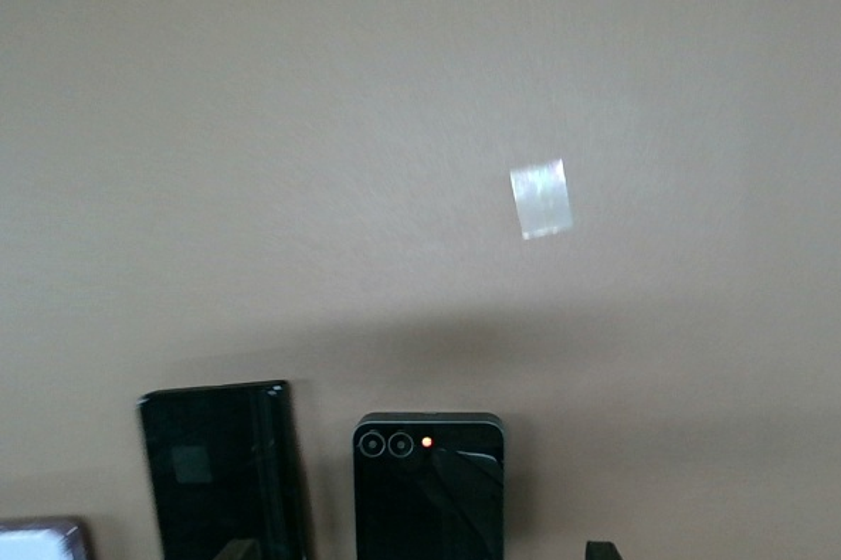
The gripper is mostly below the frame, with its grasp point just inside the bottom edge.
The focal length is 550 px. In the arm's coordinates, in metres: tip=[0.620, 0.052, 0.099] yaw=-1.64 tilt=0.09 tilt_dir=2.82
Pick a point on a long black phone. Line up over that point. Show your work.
Long black phone: pixel (219, 443)
Where the gripper would land: (440, 448)
Offset right in the picture ~ -0.105 m
Offset up in the picture ~ 0.002 m
Picture right, in the arm's axes = (cos(yaw), sin(yaw)) = (cos(-1.64), sin(-1.64)) = (-0.069, -0.998)
Picture up, in the arm's axes = (-sin(yaw), cos(yaw)) = (0.998, -0.069)
Move = offset right * picture right + offset up * picture up = -0.105 * (-0.069, -0.998) + 0.002 * (0.998, -0.069) = (0.009, 0.105) m
Goal = tip + move = (0.620, 0.052) + (0.009, 0.105) = (0.629, 0.157) m
Distance to move = sqrt(0.009**2 + 0.105**2) = 0.105 m
Lined up before moving (within 0.02 m)? 0.105 >= 0.02, so no
